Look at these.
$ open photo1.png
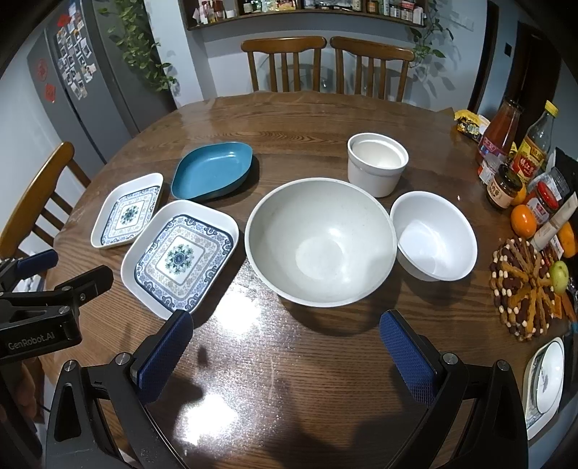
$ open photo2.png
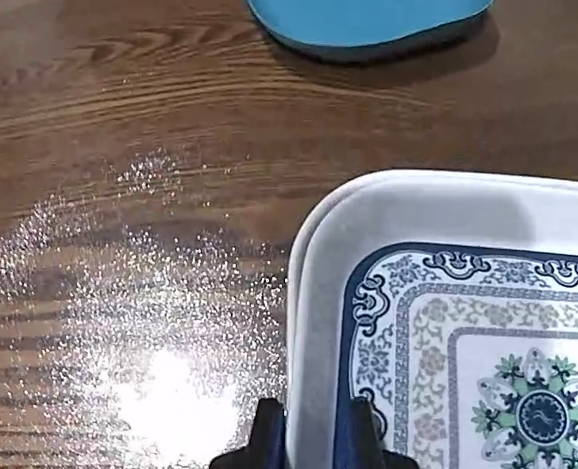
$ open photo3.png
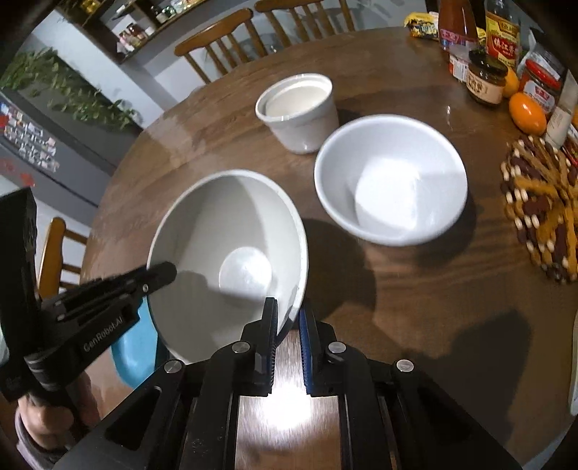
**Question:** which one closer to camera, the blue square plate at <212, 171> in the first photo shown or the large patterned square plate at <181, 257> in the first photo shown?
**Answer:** the large patterned square plate

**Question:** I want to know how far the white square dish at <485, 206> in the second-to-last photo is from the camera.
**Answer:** 5.9 in

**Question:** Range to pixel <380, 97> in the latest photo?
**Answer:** 8.9 in

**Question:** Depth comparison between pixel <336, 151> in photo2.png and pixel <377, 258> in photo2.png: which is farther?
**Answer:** pixel <336, 151> in photo2.png

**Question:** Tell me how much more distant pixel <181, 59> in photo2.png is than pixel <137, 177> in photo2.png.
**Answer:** 1.4 in

